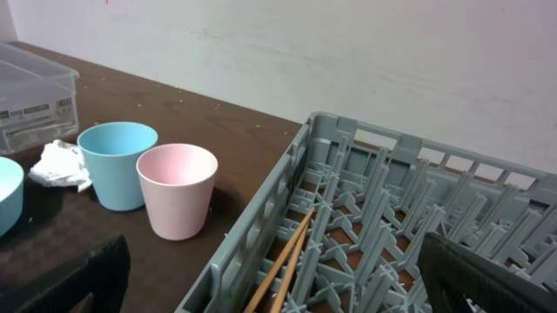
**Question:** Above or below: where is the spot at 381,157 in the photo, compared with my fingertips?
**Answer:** above

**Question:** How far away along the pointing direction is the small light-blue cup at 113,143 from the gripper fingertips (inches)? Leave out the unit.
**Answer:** 9.1

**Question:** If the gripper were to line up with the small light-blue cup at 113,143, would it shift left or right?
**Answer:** left

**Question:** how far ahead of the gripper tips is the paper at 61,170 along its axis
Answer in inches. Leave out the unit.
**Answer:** 8.5

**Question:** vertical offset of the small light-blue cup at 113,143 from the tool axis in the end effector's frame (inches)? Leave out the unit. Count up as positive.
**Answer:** -2.1

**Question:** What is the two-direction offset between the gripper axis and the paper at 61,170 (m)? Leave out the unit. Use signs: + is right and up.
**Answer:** (-0.252, -0.081)

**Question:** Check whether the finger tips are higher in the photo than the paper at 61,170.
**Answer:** no

